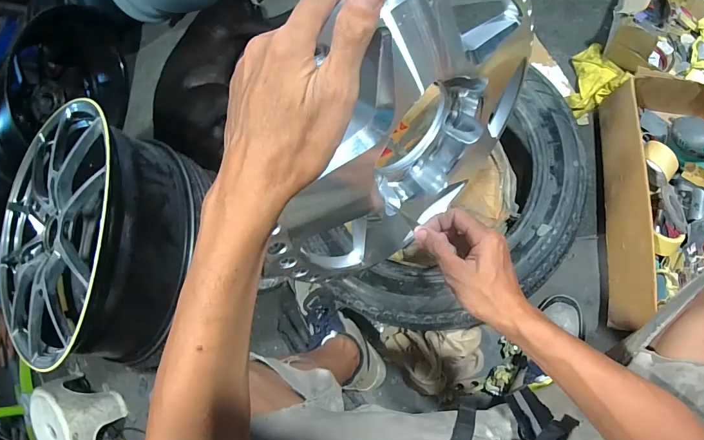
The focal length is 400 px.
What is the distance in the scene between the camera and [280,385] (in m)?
0.34

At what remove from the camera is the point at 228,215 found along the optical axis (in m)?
0.21

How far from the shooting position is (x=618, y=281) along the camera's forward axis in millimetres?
561

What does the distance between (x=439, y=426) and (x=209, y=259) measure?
321mm

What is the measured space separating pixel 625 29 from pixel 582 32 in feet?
0.56

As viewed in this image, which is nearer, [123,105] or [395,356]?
[395,356]

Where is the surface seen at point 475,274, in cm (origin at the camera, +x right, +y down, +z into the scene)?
(11.7, 5.2, 36.3)

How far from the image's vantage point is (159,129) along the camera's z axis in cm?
98.3

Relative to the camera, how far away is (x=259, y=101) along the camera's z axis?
0.20 metres

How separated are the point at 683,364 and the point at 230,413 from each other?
40.0 cm

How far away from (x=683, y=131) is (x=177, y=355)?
2.596 ft

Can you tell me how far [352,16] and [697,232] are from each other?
0.72 metres

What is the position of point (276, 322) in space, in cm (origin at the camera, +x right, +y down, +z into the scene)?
(-16.7, 21.2, 81.7)

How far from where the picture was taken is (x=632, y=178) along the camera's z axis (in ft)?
1.78

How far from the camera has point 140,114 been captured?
1.11 meters

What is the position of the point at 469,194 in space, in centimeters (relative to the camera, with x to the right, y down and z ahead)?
(16.6, -3.8, 54.4)

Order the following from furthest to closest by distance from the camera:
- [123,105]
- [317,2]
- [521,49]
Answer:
[123,105] > [521,49] > [317,2]

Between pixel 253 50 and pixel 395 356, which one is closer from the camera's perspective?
pixel 253 50

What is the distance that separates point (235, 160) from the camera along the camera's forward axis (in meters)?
0.21

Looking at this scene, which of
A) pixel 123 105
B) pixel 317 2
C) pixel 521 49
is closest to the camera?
pixel 317 2

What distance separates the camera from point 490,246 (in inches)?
14.34

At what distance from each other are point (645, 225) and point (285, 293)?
0.70 metres
